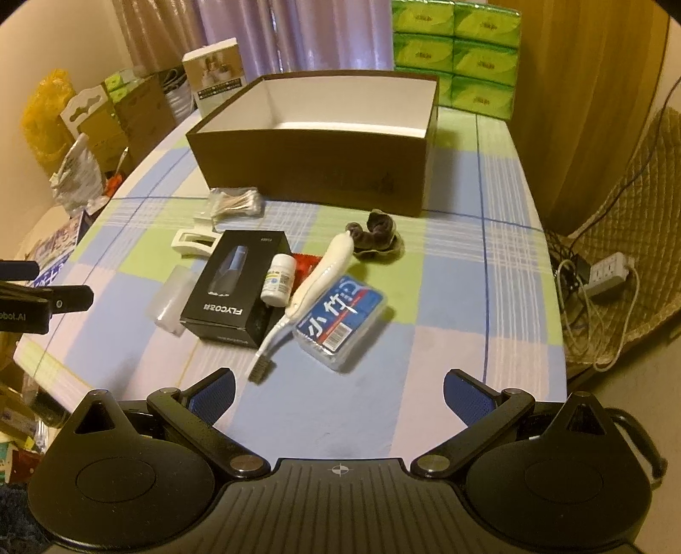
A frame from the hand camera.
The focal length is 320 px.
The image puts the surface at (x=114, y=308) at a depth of 14.5 in.
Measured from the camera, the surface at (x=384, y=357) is 11.7 in away.
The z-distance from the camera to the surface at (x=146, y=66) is 52.4 in.
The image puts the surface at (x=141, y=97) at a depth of 39.0 in.
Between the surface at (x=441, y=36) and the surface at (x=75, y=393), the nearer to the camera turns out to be the surface at (x=75, y=393).
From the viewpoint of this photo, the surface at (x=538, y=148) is 26.0 in away.
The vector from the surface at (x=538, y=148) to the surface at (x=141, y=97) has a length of 59.6 in.
